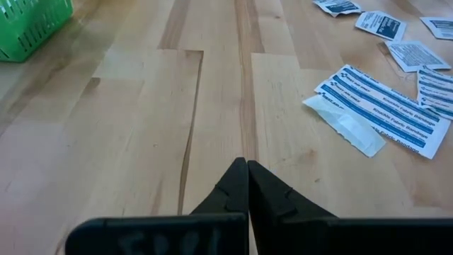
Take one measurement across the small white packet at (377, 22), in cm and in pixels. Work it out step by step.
True size ≈ 5.0 cm
Edges: (360, 16), (403, 32)
Apparent size = √((403 − 360)² + (32 − 16)²) = 46 px
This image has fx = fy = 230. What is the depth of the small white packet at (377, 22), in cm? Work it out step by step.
Distance = focal length × true size / apparent size = 230 × 5.0 / 46 = 25.0 cm
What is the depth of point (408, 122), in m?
0.168
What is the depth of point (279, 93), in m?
0.182
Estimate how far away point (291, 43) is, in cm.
22.8
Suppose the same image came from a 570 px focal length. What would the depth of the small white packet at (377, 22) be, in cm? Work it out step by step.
Distance = focal length × true size / apparent size = 570 × 5.0 / 46 = 62.0 cm
